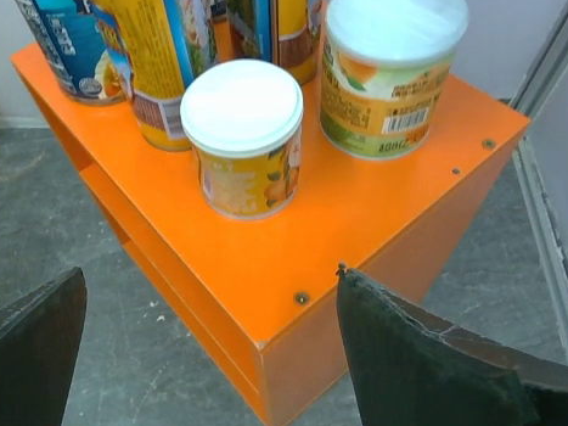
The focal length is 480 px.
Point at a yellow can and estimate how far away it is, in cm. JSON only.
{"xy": [241, 112], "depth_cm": 25.0}
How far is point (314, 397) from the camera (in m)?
0.54
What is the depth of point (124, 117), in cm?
36.4
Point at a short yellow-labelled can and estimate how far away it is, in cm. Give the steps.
Pixel: (394, 21)
Edges: (326, 40), (443, 83)
Size in the image = sqrt((443 - 326)^2 + (83 - 40)^2) = 125 px
True size ≈ 6.9 cm
Distance from the camera = focal length * true size / size in the image = 480 * 6.9 / 125 = 26.5 cm
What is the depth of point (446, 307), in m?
0.60
